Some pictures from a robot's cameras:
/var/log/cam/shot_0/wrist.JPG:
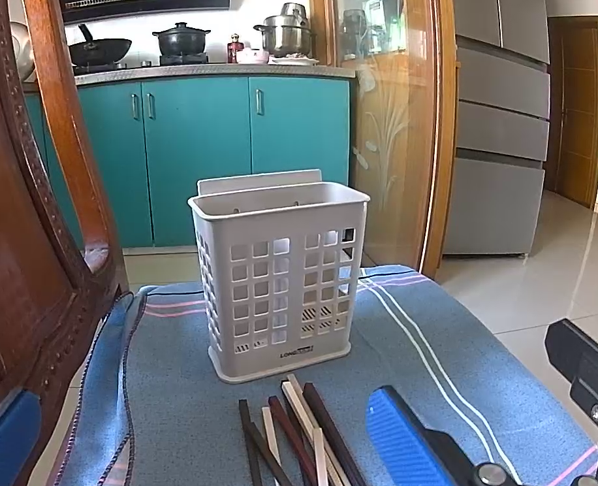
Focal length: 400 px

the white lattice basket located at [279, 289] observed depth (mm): 322
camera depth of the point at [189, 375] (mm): 328
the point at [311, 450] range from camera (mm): 261
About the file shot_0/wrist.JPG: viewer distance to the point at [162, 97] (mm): 1415
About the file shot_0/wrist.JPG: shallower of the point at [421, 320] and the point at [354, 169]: point at [421, 320]
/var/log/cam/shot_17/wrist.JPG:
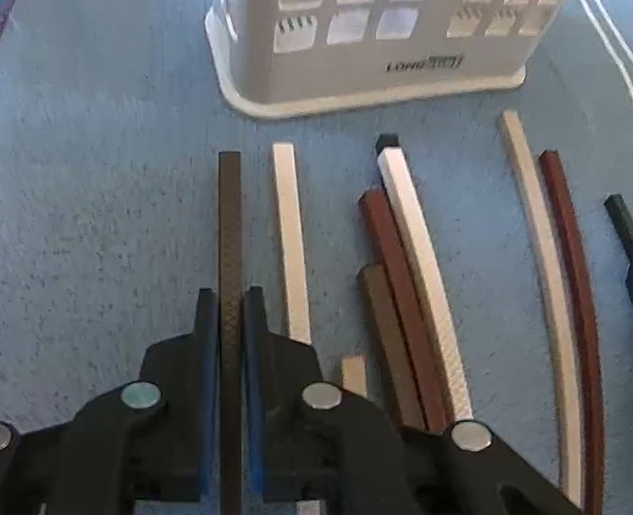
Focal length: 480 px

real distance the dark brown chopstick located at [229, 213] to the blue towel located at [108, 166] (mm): 41
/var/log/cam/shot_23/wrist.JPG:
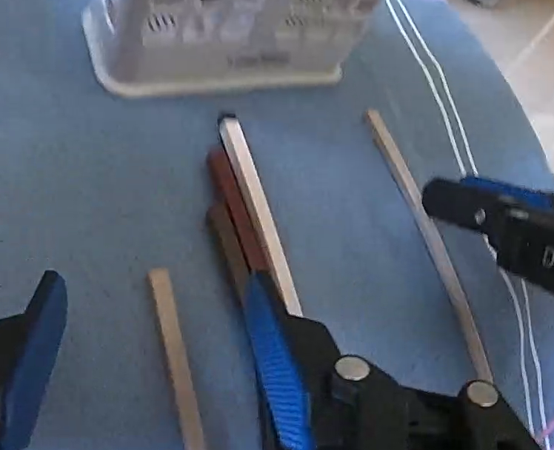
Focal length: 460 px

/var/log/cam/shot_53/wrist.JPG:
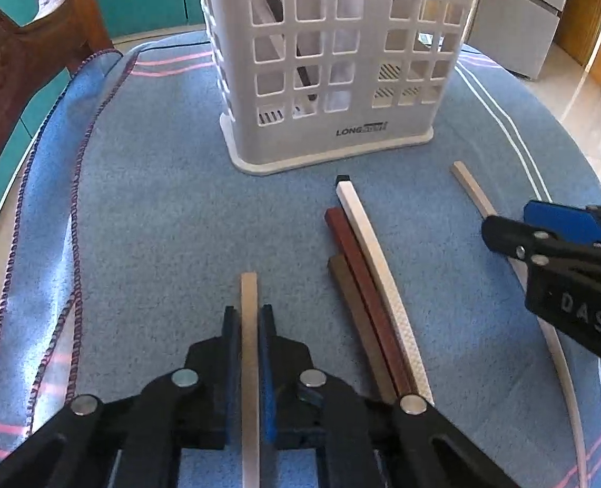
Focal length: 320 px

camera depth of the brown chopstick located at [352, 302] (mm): 126
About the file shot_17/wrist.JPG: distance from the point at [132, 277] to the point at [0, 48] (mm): 97
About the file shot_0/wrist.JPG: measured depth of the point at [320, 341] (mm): 362
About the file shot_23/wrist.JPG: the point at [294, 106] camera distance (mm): 220
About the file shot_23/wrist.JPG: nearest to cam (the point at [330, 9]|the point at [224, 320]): point at [224, 320]
